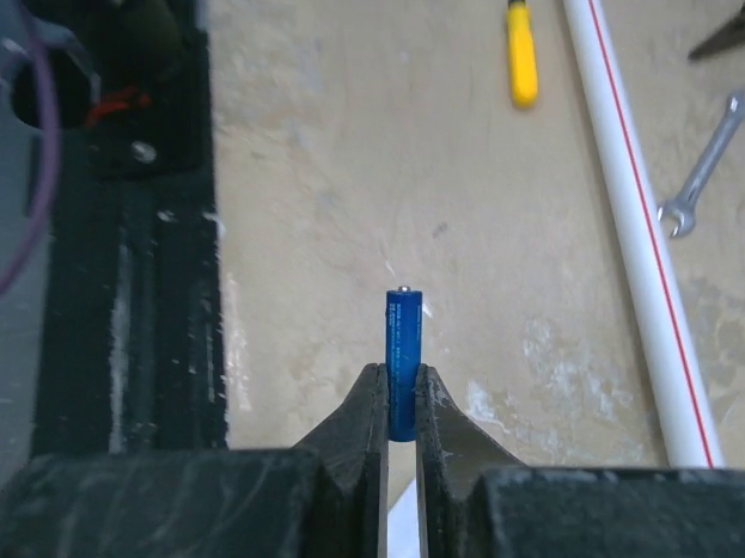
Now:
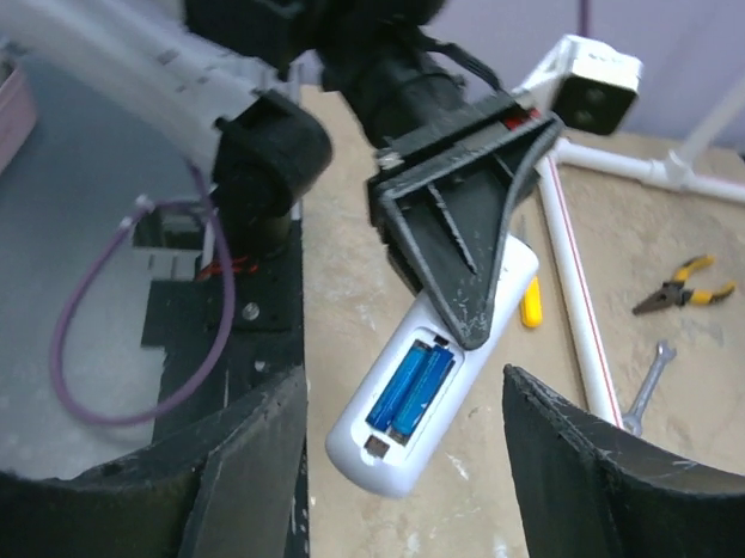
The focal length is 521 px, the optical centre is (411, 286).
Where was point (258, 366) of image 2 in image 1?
[163, 216]
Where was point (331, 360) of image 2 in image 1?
[249, 194]
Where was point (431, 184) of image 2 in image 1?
out of view
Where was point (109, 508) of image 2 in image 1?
on the gripper
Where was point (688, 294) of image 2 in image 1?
out of view
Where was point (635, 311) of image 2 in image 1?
[694, 55]
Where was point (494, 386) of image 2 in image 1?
[471, 192]
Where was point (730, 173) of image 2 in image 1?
out of view
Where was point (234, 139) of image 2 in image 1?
moved
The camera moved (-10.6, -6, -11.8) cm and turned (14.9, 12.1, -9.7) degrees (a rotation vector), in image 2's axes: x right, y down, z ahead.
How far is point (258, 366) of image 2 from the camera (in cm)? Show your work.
Same point in image 1: (163, 216)
Lens distortion: small
Corrected for the turn = (163, 216) rotated by (-14.9, -12.1, 9.7) degrees = (21, 296)
Shift in x = 21 - 258 = -237 px
Pixels from centre = 21 - 411 = -390 px
Depth = (focal length · move right - pixels from centre · move ahead) / shift = (521 · (-10.6) - (-390) · (-11.8)) / (-237) = (-5522.6 - 4602) / (-237) = -10124.6 / (-237) = 42.7 cm
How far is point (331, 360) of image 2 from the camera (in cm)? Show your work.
Same point in image 1: (249, 194)
Lens distortion: small
Corrected for the turn = (249, 194) rotated by (-14.9, -12.1, 9.7) degrees = (131, 291)
Shift in x = 131 - 331 = -200 px
Pixels from centre = 131 - 411 = -280 px
Depth = (focal length · move right - pixels from centre · move ahead) / shift = (521 · (-10.6) - (-280) · (-11.8)) / (-200) = (-5522.6 - 3304) / (-200) = -8826.6 / (-200) = 44.1 cm
